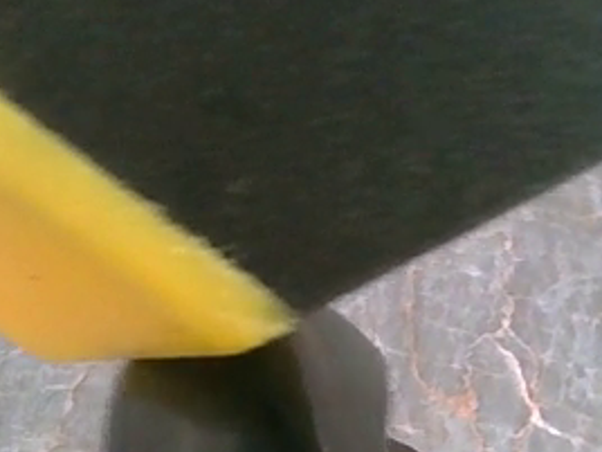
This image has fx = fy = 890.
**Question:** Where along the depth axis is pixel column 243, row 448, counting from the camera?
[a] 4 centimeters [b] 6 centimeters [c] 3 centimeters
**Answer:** [b]

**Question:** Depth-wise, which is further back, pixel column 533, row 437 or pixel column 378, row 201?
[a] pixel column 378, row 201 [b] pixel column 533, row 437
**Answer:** [b]

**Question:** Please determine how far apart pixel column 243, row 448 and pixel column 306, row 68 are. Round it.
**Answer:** 3 centimeters

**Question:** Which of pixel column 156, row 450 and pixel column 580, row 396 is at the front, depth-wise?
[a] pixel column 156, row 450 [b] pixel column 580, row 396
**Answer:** [a]

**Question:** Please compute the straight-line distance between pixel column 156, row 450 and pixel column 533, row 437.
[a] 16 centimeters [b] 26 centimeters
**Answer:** [b]

